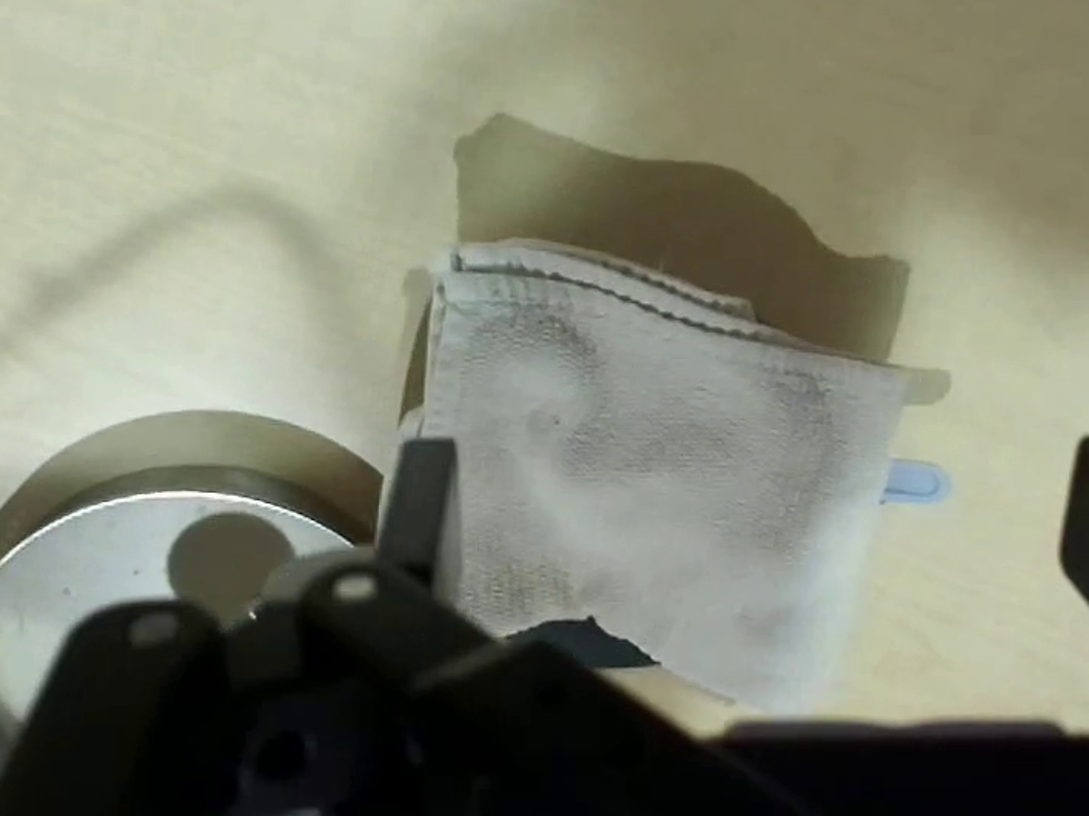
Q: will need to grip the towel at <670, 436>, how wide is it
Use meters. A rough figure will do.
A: 0.20 m
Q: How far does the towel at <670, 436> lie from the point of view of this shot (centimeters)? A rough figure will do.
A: 45 cm
